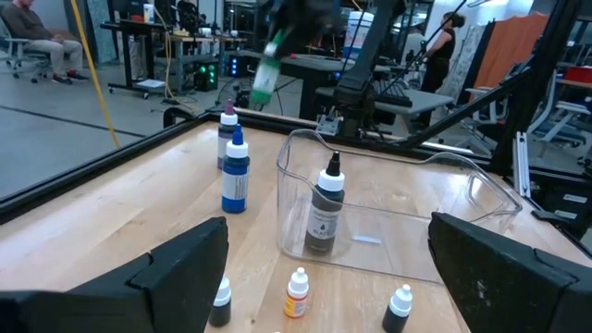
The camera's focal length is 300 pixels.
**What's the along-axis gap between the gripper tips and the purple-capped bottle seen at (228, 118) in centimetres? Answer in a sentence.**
It's 38.1 centimetres.

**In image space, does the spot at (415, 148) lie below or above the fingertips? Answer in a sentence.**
In the picture, the spot at (415, 148) is above the fingertips.

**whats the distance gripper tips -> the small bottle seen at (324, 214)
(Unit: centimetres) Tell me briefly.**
approx 21.2 centimetres

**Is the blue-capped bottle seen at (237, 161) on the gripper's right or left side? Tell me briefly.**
Confirmed: left.

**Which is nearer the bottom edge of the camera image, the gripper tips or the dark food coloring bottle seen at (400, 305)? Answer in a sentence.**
The dark food coloring bottle seen at (400, 305) is closer to the bottom edge than the gripper tips.

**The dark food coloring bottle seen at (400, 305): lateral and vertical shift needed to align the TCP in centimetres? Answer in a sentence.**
Go 7.6 centimetres to the right and 14.0 centimetres down.

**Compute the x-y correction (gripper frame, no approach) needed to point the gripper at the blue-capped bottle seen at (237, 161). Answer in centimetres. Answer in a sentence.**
The in-plane displacement from the gripper axis to the blue-capped bottle seen at (237, 161) amounts to 8.7 centimetres to the left and 6.2 centimetres down.

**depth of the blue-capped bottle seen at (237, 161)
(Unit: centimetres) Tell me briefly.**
37.0 centimetres or so.

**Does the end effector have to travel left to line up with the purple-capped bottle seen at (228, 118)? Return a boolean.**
True

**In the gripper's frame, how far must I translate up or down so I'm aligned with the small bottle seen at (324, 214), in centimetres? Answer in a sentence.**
The up/down offset of the small bottle seen at (324, 214) from the tool axis, in gripper coordinates, is 9.8 centimetres down.

